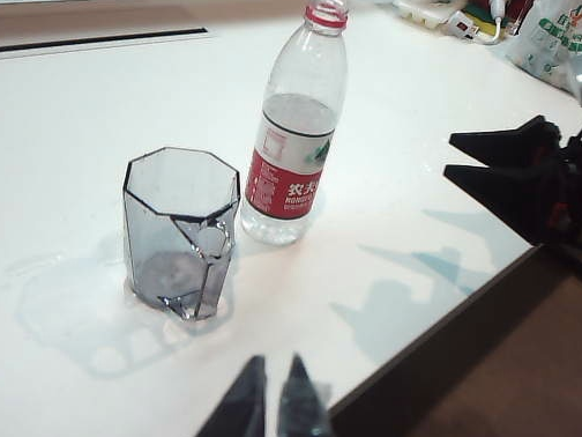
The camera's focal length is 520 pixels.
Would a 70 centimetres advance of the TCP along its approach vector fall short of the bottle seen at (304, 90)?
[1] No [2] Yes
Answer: 1
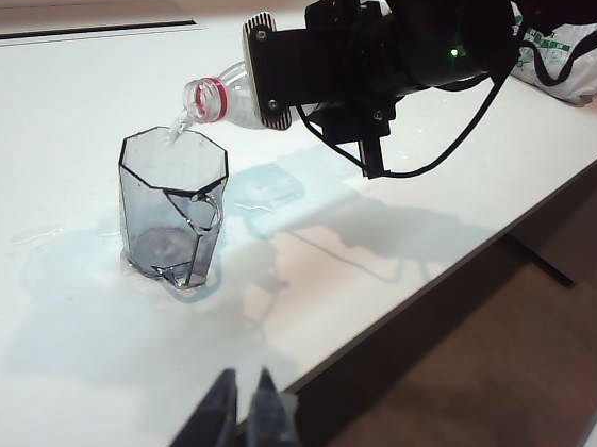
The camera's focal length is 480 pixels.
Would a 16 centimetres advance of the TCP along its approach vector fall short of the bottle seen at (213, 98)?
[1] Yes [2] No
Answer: 1
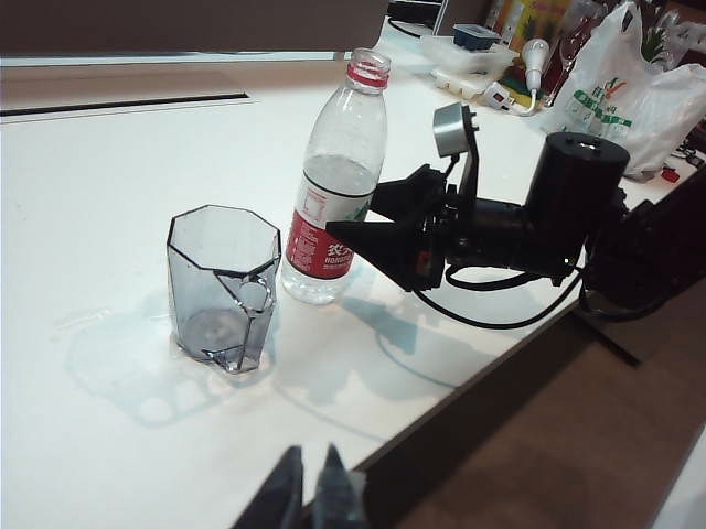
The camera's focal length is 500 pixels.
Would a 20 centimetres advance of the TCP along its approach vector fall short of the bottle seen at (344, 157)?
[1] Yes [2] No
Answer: 1
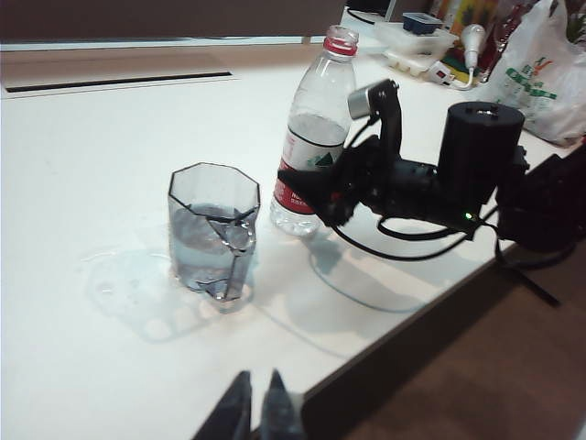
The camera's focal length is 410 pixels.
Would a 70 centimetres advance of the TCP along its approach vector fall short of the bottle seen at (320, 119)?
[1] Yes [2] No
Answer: 2
